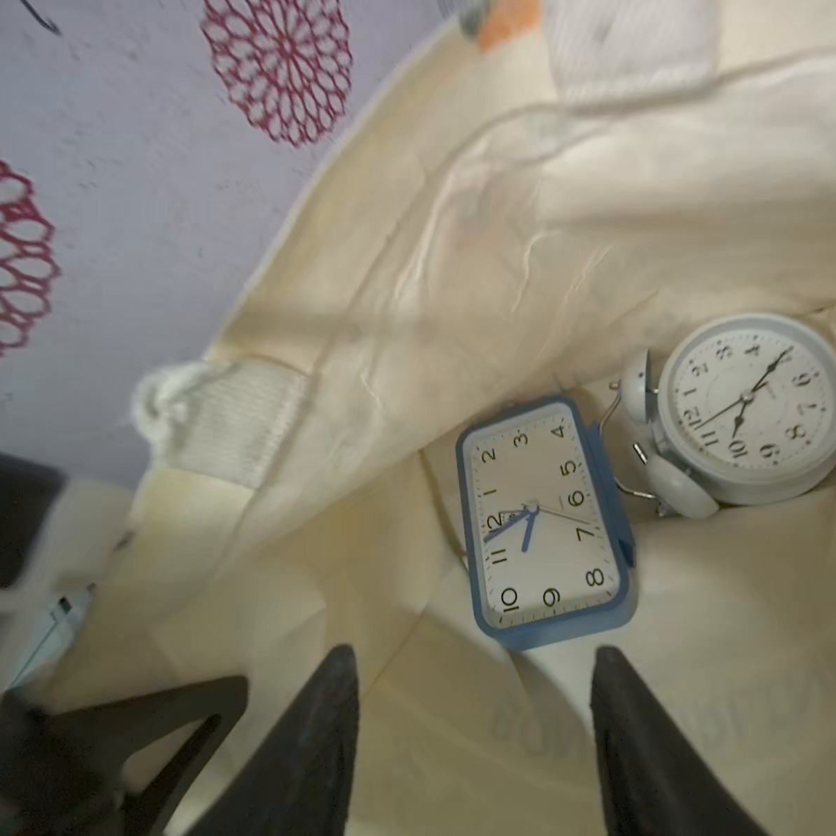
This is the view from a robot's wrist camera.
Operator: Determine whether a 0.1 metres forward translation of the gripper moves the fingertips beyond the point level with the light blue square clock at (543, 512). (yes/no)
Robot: No
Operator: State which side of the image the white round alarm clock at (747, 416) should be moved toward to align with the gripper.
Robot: Left
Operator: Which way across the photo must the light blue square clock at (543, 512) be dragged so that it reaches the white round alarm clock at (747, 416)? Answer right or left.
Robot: Right
